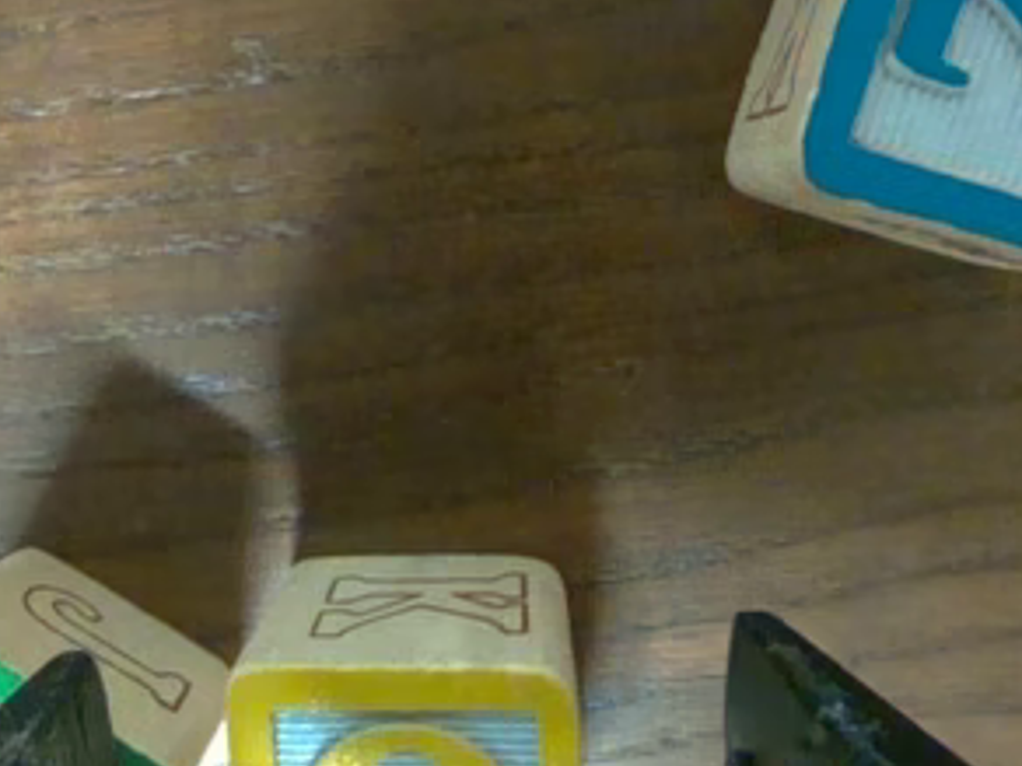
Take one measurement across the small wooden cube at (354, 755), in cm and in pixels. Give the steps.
True size ≈ 3.0 cm
Edges: (232, 755), (579, 755)
Apparent size = 579 − 232 = 347 px
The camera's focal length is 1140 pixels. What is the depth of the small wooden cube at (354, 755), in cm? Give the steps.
Distance = focal length × true size ÷ apparent size = 1140 × 3.0 ÷ 347 = 9.9 cm
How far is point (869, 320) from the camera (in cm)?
12.1
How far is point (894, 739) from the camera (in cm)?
7.2
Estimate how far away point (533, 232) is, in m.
0.123
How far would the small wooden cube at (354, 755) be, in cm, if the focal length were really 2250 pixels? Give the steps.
Distance = focal length × true size ÷ apparent size = 2250 × 3.0 ÷ 347 = 19.5 cm
